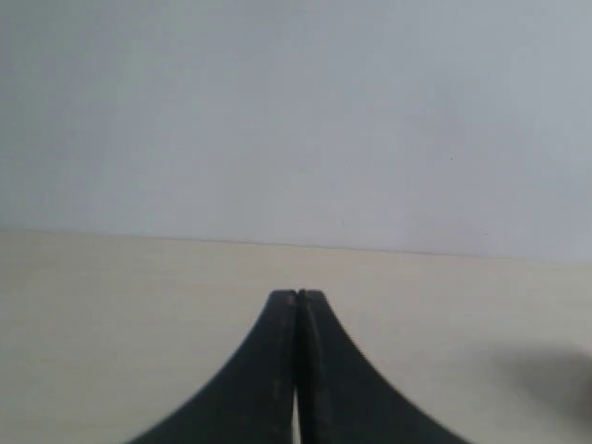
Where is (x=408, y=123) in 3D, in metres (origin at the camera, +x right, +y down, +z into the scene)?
(0.161, -0.141, 0.662)

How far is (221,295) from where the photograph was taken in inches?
22.18

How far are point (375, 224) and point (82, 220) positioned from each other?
1.400 ft

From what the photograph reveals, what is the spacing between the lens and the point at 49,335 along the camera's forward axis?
1.501ft

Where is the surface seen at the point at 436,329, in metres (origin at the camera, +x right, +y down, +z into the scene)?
(0.165, 0.127, 0.560)

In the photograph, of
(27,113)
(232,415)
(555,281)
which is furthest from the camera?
(555,281)

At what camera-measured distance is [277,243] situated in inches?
28.20

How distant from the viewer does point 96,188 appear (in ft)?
2.089

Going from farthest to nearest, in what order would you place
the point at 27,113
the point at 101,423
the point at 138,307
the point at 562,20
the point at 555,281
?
the point at 555,281 → the point at 562,20 → the point at 27,113 → the point at 138,307 → the point at 101,423

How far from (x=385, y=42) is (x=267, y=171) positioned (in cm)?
23.5

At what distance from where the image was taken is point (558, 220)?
2.541 ft

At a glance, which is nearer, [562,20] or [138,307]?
[138,307]

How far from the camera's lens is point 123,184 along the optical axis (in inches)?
25.15

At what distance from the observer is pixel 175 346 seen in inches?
18.36

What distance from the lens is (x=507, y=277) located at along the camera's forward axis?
725mm

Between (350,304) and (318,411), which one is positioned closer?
(318,411)

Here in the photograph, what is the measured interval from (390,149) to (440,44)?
0.504 ft

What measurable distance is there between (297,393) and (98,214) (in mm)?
619

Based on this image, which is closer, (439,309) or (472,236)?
(439,309)

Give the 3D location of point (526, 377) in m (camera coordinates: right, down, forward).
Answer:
(0.240, 0.161, 0.499)

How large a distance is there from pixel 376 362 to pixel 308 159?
11.75 inches

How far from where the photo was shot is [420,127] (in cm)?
66.6

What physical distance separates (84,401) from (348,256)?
16.70 inches
